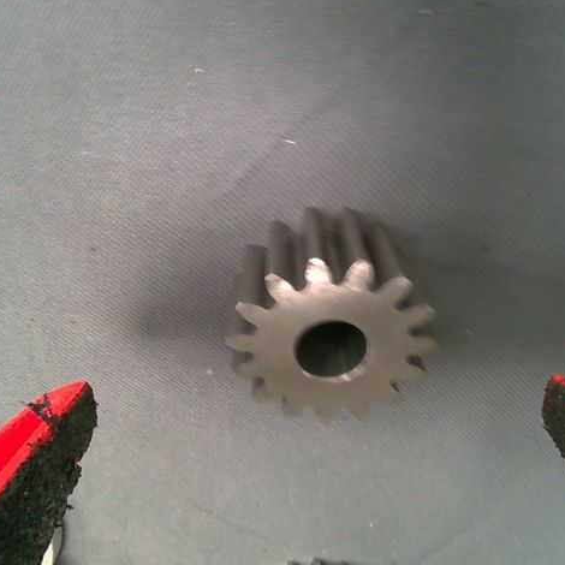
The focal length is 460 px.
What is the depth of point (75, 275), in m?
0.114
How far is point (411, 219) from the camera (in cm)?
10.8
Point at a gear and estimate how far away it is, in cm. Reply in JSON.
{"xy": [317, 357], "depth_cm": 10.1}
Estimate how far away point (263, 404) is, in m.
0.135
